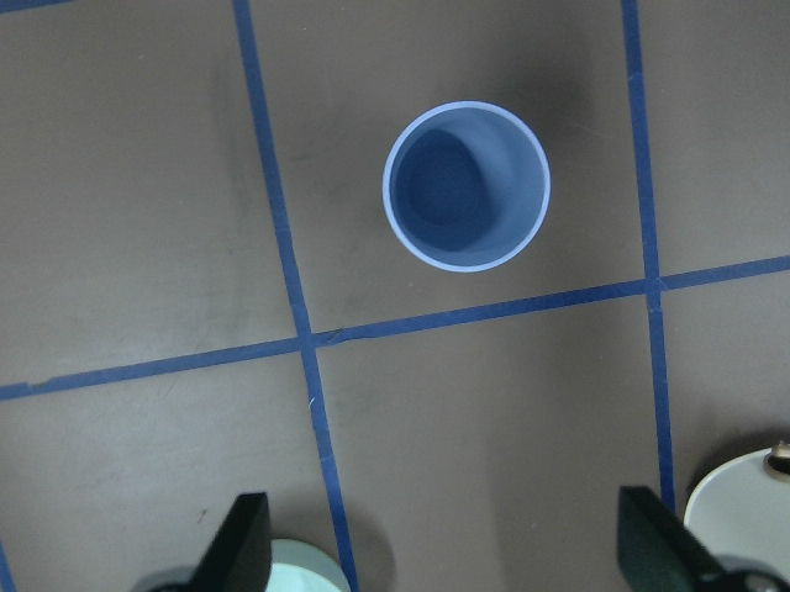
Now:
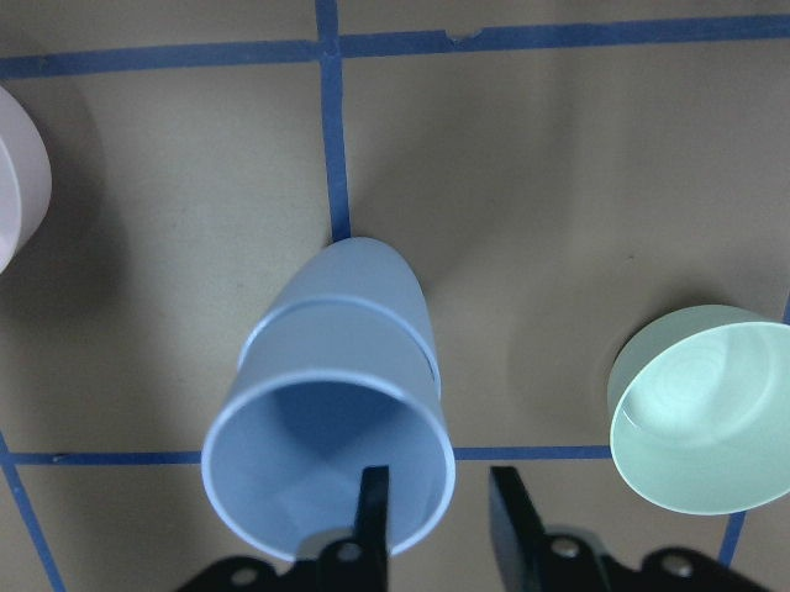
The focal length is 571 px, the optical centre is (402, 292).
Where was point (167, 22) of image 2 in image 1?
out of view
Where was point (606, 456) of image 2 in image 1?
out of view
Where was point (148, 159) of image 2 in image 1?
out of view
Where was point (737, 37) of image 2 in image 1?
[218, 362]
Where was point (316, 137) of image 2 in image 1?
out of view
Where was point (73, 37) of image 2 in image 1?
out of view
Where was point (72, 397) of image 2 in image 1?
out of view
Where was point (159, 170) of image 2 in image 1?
out of view
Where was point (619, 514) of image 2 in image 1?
out of view
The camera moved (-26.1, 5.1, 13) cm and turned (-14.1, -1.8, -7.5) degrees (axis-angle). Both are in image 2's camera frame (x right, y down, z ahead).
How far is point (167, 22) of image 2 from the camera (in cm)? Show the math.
In image 1: out of view, so can't triangulate
Depth ≈ 26.0 cm
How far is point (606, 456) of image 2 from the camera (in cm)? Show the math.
In image 1: out of view, so can't triangulate
Depth ≈ 35.3 cm
